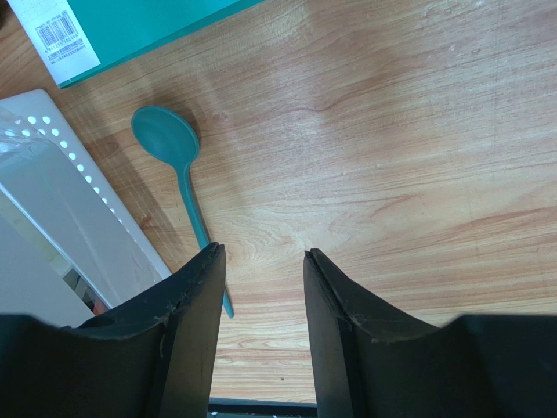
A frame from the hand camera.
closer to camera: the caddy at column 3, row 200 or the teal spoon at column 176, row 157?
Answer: The caddy.
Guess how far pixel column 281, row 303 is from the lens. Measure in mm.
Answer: 282 mm.
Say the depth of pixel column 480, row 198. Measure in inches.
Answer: 7.9 in.
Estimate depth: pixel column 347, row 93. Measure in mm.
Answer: 193 mm.
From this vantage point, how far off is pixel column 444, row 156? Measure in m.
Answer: 0.195 m.
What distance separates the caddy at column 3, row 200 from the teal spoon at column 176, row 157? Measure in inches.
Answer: 3.7 in.
